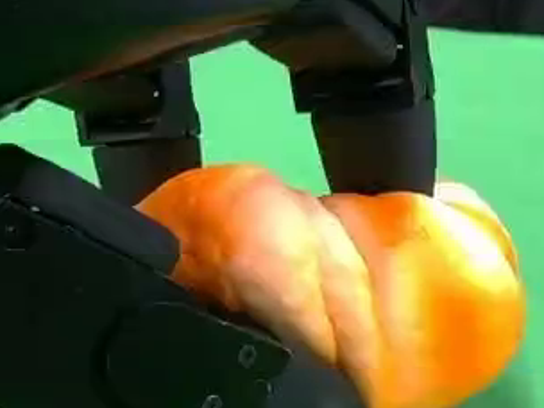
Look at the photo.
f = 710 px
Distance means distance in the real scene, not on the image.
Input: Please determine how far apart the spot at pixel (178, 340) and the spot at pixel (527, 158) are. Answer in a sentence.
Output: The spot at pixel (178, 340) and the spot at pixel (527, 158) sit about 24.4 centimeters from each other.
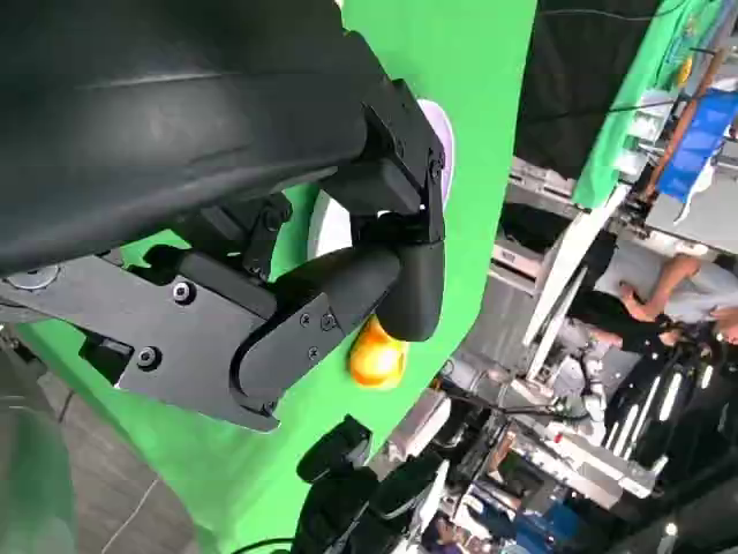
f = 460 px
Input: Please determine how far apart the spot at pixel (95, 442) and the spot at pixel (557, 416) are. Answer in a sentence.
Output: The spot at pixel (95, 442) and the spot at pixel (557, 416) sit about 275.8 centimeters from each other.
